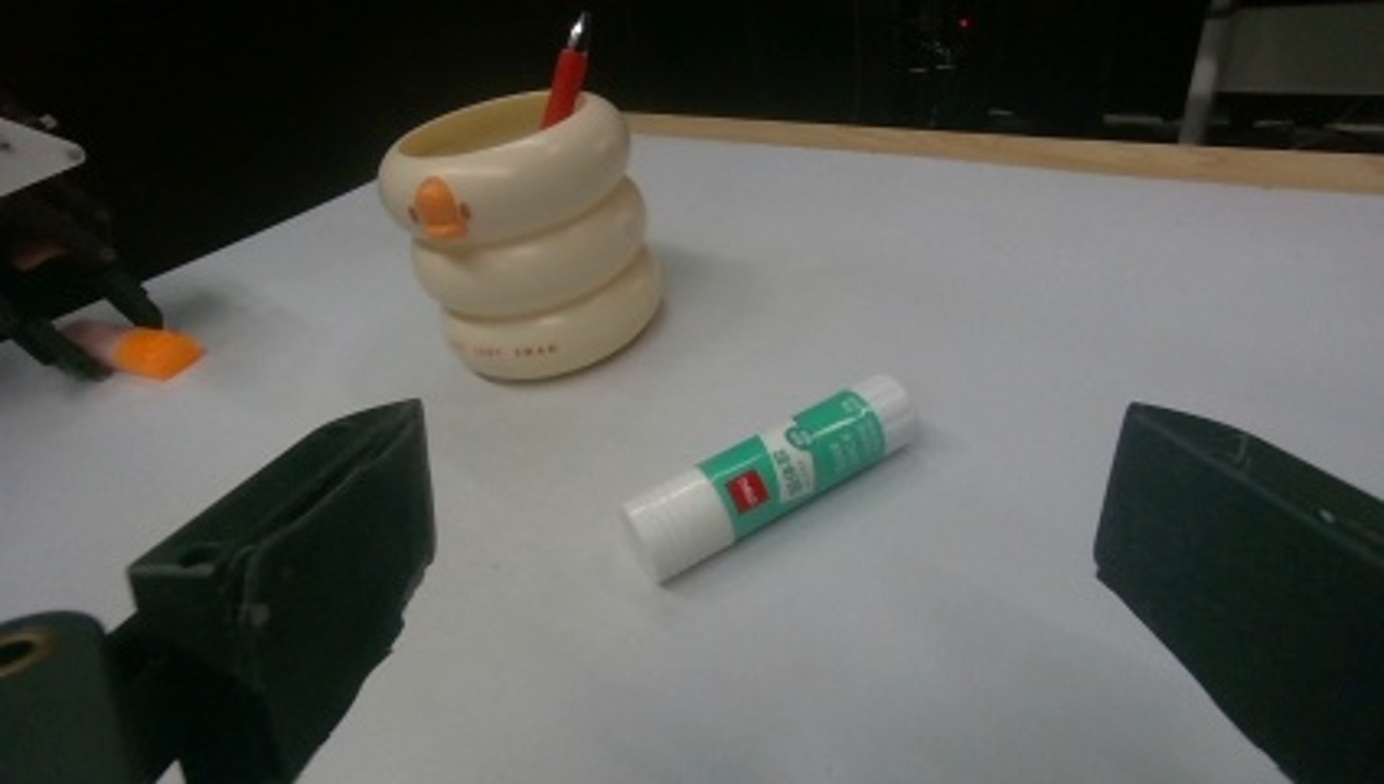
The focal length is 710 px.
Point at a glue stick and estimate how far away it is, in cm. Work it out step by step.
Location: (745, 485)
Endpoints: (754, 438), (791, 507)
Size in the image = √((791 - 754)² + (507 - 438)²) = 78 px
Physical size ≈ 2.3 cm
Distance = focal length × physical size / size in the image = 710 × 2.3 / 78 = 20.9 cm
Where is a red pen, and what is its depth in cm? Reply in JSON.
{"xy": [569, 73], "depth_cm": 29.0}
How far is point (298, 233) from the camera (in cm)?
53.2
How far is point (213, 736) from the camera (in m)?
0.058
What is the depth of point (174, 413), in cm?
34.7
